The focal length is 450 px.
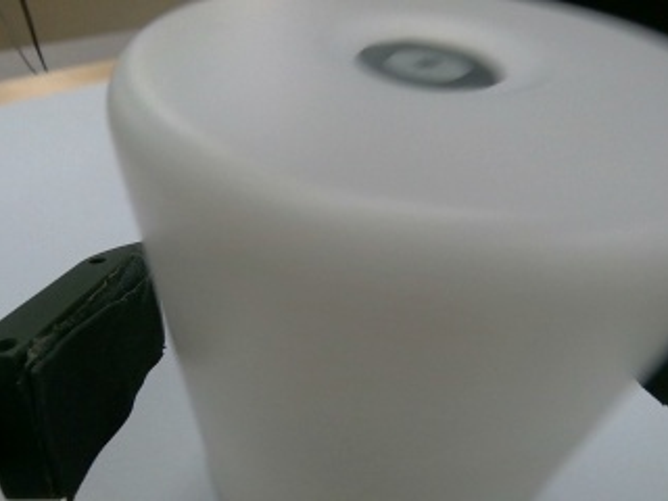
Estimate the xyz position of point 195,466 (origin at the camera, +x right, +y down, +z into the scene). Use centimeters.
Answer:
(-4.4, 6.8, 14.2)

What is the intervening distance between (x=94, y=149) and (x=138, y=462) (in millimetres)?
197

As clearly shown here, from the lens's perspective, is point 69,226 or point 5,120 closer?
point 69,226

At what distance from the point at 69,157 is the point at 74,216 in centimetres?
5.8

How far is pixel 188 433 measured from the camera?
0.149 meters

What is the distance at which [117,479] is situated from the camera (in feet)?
0.451

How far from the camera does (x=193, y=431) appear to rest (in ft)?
0.492

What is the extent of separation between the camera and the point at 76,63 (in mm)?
1321

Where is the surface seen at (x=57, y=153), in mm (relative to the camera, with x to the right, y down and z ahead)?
(-161, -57, 264)

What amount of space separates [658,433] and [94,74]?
44.8cm

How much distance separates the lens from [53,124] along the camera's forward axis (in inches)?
11.37

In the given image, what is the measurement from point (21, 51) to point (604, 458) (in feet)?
5.231

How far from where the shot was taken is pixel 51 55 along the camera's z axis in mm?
1285

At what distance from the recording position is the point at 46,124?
0.946 feet

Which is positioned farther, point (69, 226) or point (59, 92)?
point (59, 92)

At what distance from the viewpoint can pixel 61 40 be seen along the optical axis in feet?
4.164
